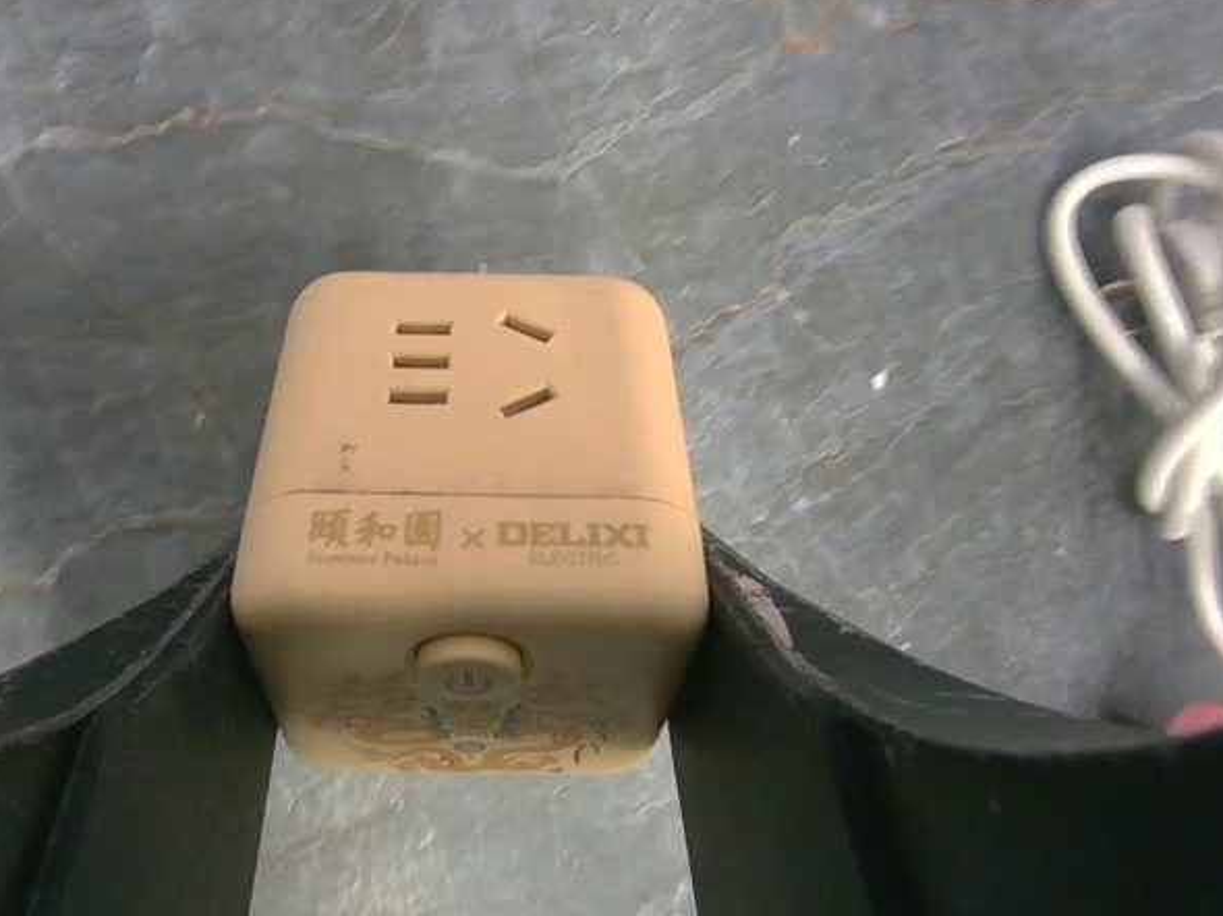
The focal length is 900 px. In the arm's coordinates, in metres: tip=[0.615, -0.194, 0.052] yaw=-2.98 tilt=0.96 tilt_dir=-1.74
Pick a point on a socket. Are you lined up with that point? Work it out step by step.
Socket: pixel (473, 589)
Going straight down, the gripper lands at: (473, 533)
Offset right in the picture ≈ -0.019 m
Offset up in the picture ≈ -0.001 m
Picture right, in the arm's axes = (cos(yaw), sin(yaw)) = (cos(-2.98), sin(-2.98)) = (-0.987, -0.161)
Picture up, in the arm's axes = (-sin(yaw), cos(yaw)) = (0.161, -0.987)
Move = offset right × picture right + offset up × picture up = -0.019 × (-0.987, -0.161) + (-0.001) × (0.161, -0.987) = (0.019, 0.004) m
Goal = tip + move = (0.615, -0.194) + (0.019, 0.004) = (0.634, -0.190) m
Distance to move = √(0.019² + 0.004²) = 0.019 m
Lined up (within 0.02 m)? 0.019 < 0.02, so yes
